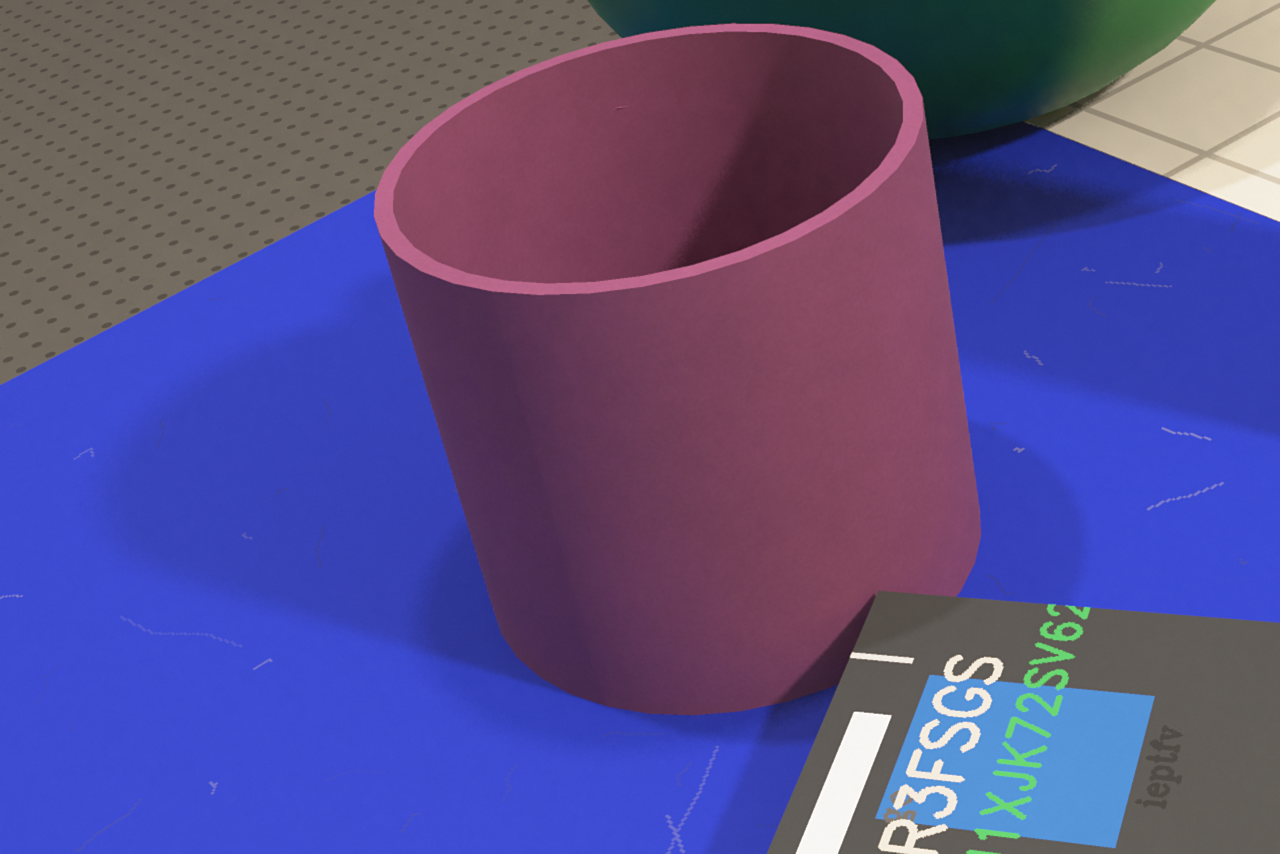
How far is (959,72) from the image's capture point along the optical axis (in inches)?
17.07

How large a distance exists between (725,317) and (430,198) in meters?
0.073

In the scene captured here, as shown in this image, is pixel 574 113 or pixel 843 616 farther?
pixel 574 113

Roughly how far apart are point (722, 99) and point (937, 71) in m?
0.078

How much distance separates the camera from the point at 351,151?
2393 mm

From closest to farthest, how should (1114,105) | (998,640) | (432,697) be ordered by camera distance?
(998,640) → (432,697) → (1114,105)

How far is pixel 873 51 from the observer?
34.5 centimetres

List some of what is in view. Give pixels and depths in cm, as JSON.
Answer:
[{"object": "mug", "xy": [702, 398], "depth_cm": 30.8}]

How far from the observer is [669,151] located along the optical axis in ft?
1.242

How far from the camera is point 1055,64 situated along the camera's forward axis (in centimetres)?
43.8

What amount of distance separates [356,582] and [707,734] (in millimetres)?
83

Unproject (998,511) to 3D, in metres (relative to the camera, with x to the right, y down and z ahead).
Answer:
(0.061, 0.014, 0.370)

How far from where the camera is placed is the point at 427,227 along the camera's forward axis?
35.3cm

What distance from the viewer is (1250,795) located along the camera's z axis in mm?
285

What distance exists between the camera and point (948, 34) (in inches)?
16.67

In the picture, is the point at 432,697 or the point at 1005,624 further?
the point at 432,697

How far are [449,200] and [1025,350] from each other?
11.8 cm

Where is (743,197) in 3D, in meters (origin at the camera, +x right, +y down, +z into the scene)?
(0.018, -0.041, 0.381)
